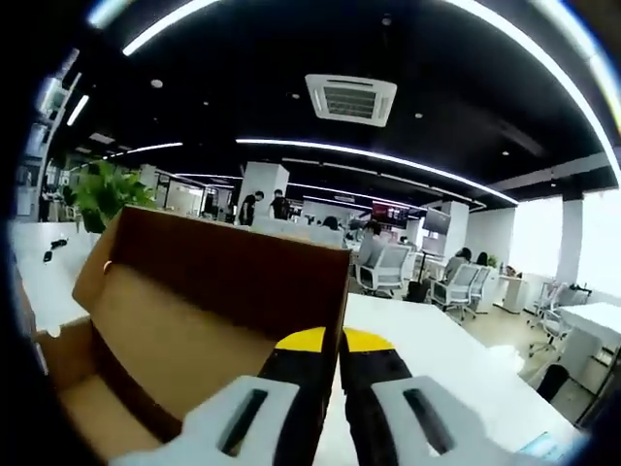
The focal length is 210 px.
What is the distance between the camera and the point at (466, 270)? -> 2.16 m.
Give me the range from the camera to the point at (467, 139). -> 2.35 m.
Which one is less deep in the scene, the point at (462, 173) or the point at (256, 292)? -> The point at (256, 292).
Judge whether the point at (397, 157) lies more than 5.1 m away from the camera. Write 1 for yes and 0 for no. -> 0
The point at (397, 157) from the point at (466, 270), distance? -> 2.55 m.
Report the depth value at the point at (491, 226). -> 4.20 m.
At what distance from the camera does the point at (443, 116) appear? -> 2.07 m.
